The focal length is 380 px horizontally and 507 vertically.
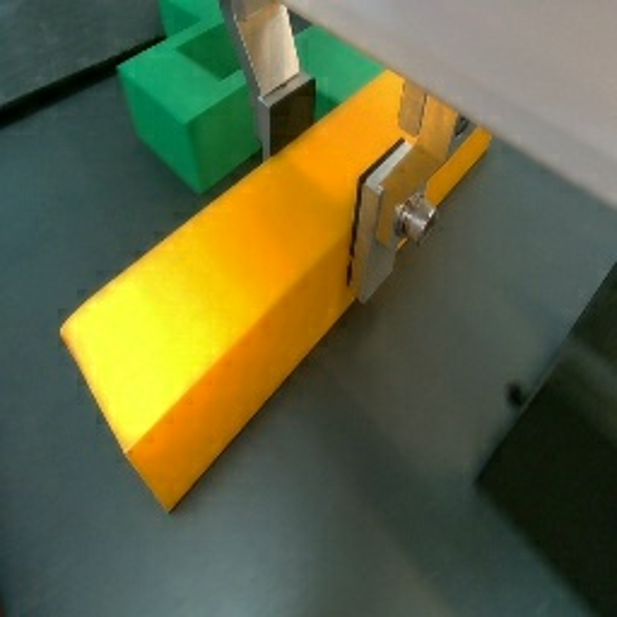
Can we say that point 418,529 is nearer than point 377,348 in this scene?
Yes

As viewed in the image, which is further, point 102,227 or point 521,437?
point 102,227

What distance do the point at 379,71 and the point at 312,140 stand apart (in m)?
0.07

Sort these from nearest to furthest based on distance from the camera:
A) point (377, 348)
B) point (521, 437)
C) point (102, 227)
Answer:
point (521, 437) < point (377, 348) < point (102, 227)

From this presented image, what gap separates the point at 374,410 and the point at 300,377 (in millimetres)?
28

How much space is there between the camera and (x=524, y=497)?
102 millimetres

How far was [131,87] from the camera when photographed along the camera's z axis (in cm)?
18.9

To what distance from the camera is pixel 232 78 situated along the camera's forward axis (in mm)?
181

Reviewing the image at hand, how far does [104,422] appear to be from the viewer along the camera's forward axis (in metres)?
0.13

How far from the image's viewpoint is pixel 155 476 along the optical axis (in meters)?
0.10

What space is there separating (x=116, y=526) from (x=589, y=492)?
0.414 ft

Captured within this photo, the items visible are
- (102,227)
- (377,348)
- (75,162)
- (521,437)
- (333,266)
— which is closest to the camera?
(521,437)

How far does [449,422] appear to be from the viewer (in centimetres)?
12.8

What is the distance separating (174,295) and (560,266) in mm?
158

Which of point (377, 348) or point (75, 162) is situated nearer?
point (377, 348)

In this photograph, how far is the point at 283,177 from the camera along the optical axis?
0.416ft

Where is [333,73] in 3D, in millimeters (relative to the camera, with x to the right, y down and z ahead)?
(16, -87, 182)

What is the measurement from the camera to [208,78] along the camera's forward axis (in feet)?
0.60

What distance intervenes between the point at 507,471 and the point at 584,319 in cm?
6.1

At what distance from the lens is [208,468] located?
12.2 cm

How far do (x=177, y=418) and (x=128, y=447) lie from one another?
0.01 meters

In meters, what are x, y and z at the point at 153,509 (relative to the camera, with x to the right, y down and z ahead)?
(-0.046, 0.046, 0.116)

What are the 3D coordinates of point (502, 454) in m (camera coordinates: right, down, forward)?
(0.055, 0.029, 0.102)
